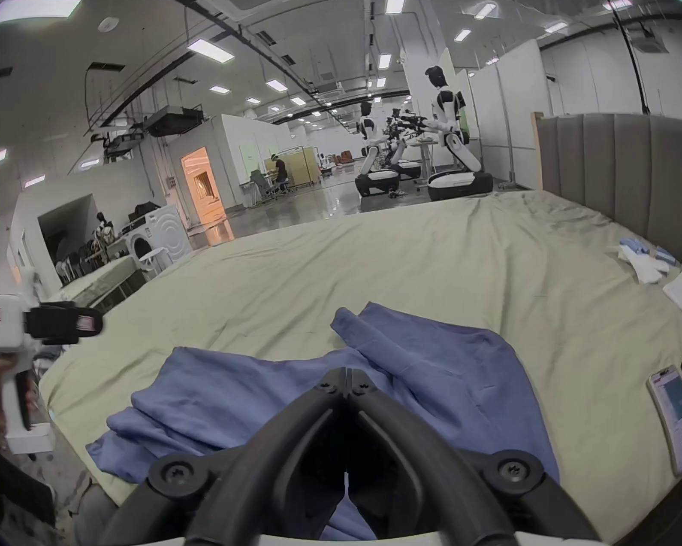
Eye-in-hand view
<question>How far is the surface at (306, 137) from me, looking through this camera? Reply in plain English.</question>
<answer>Along the camera's viewing axis, the surface at (306, 137) is 747 cm out.</answer>
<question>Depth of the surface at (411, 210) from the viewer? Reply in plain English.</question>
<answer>Seen from the camera, the surface at (411, 210) lies at a depth of 94 cm.</answer>
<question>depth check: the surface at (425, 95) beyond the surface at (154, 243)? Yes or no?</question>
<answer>yes</answer>
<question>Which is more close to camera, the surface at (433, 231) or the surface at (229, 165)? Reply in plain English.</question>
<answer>Of the two, the surface at (433, 231) and the surface at (229, 165), the one nearest the camera is the surface at (433, 231).</answer>
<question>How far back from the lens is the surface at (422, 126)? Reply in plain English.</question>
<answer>Along the camera's viewing axis, the surface at (422, 126) is 203 cm out.</answer>
